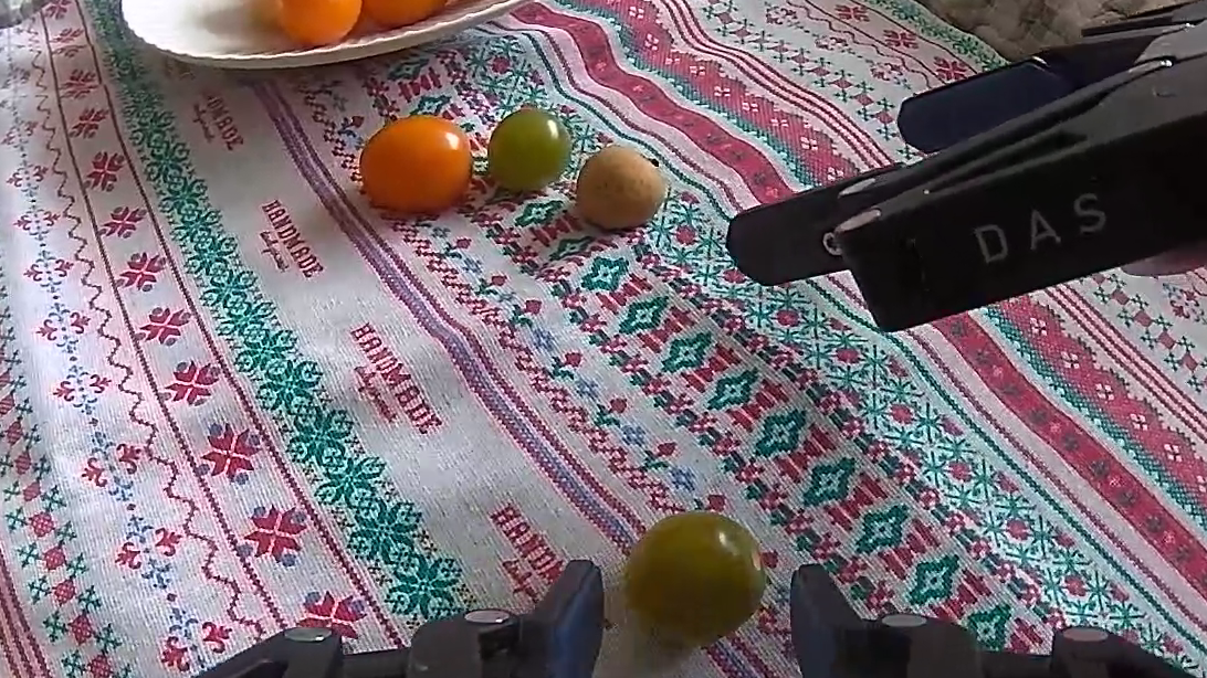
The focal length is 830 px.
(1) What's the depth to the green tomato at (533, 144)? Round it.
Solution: Around 24 cm
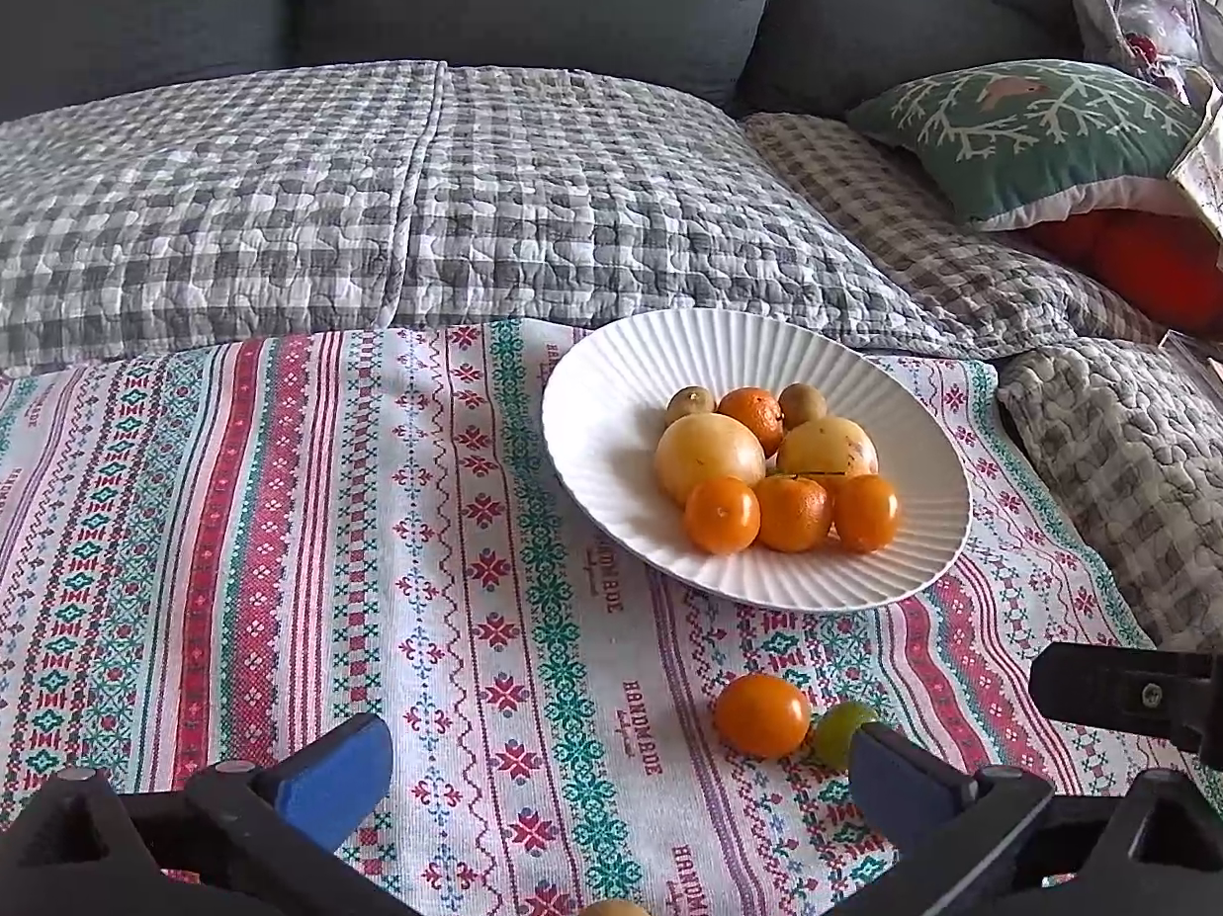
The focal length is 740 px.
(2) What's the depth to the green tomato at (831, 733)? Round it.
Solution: Around 27 cm
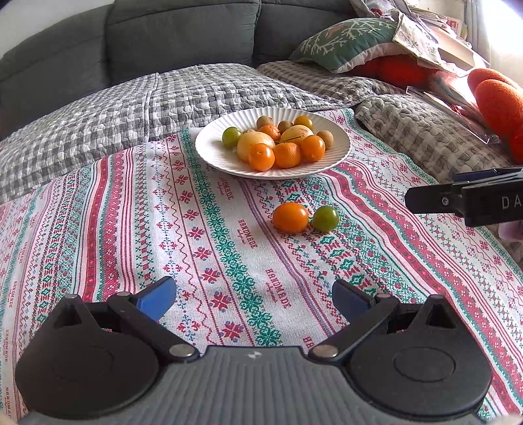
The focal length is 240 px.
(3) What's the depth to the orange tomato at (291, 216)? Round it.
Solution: Around 23 cm
